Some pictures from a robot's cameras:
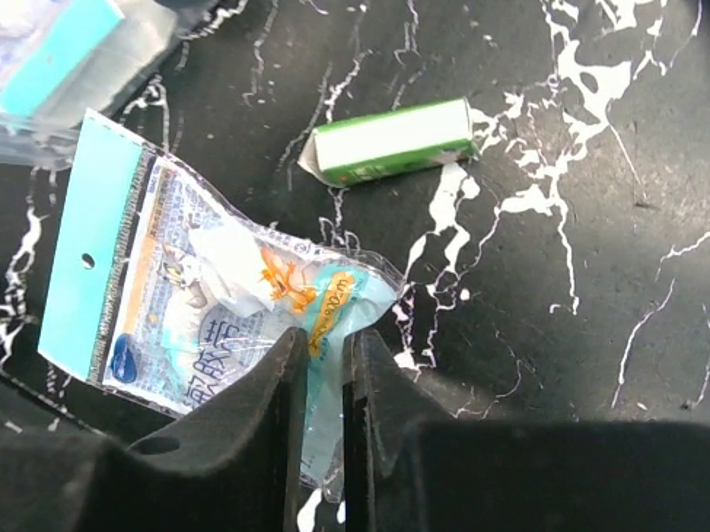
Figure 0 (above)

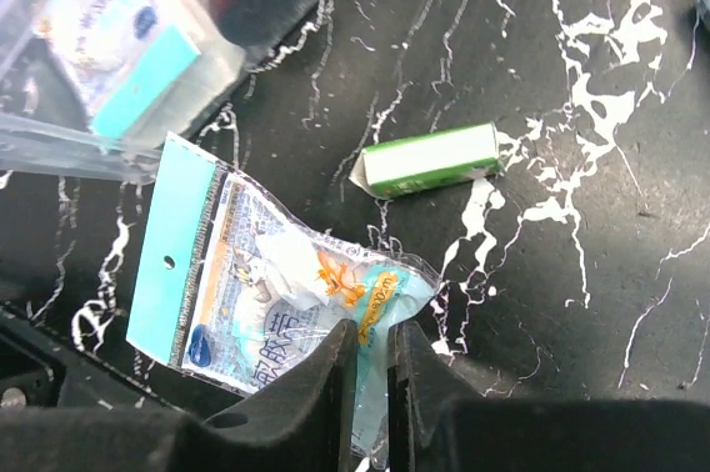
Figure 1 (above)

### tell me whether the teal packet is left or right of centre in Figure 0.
Left

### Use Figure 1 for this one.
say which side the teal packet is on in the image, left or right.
Left

